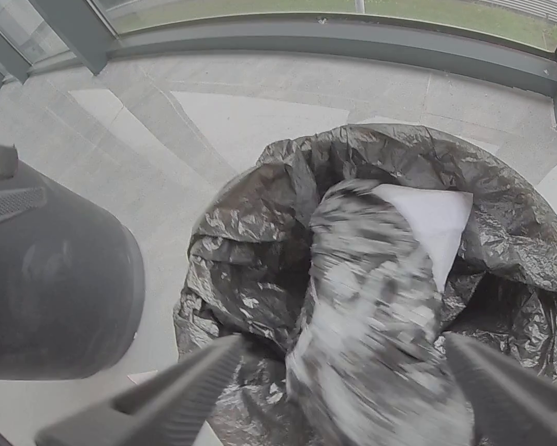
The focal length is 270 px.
Input: At what distance from the camera does the spot at (537, 78) appear?
Output: around 28.6 cm
Input: How far does the spot at (219, 103) lie from the point of view of this shot?
Output: around 54.2 cm
Input: What is the direct line distance between the spot at (240, 22) and the spot at (208, 255)?
Output: around 68.6 cm
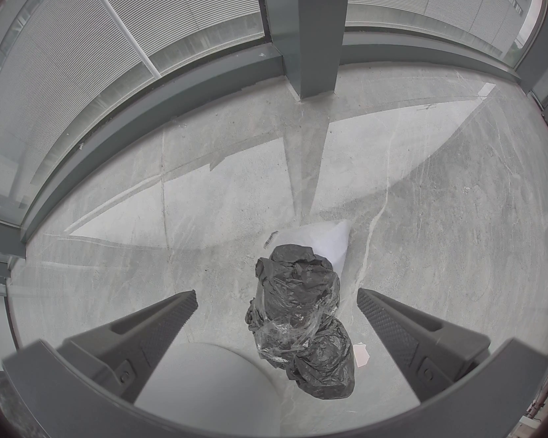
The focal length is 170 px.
Input: At what distance from the camera does the spot at (393, 323) appear?
Output: around 5.9 cm
Input: How far does the spot at (408, 302) lie from the point of view of this shot?
Output: around 17.4 cm
Input: What is the direct line distance between the spot at (393, 323) and the spot at (329, 272)?
Output: around 7.8 cm
